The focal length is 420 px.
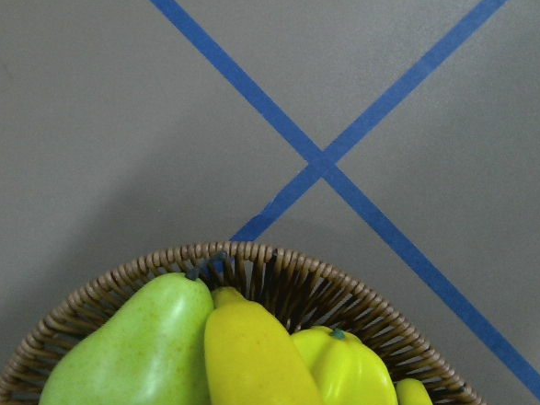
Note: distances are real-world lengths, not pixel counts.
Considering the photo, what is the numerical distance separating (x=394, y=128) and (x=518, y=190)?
76 mm

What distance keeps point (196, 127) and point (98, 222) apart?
7.5cm

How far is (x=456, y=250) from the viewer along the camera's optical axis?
0.233 metres

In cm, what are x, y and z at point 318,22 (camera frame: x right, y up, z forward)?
(2.7, 10.0, 23.6)

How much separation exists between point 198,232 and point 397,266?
4.36 inches

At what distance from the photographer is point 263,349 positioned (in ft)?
0.476

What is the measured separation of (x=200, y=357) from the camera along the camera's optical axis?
0.548ft

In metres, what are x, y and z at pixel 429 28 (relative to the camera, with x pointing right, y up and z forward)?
(0.088, 0.096, 0.236)

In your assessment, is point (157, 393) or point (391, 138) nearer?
point (157, 393)

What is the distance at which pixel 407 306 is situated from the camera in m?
0.232

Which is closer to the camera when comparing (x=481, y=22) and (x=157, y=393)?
(x=157, y=393)

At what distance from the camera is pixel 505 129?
0.235 m

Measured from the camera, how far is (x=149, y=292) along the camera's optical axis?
17.4 centimetres

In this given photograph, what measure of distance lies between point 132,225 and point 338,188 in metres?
0.115

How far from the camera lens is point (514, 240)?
23.3 centimetres

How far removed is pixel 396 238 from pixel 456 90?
0.088 m

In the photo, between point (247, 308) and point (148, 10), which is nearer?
point (247, 308)

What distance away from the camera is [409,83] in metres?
0.235

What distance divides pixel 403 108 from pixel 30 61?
209 millimetres

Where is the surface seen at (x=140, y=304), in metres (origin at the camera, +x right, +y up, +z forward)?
(-0.052, -0.041, 0.170)

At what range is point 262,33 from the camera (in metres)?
0.236
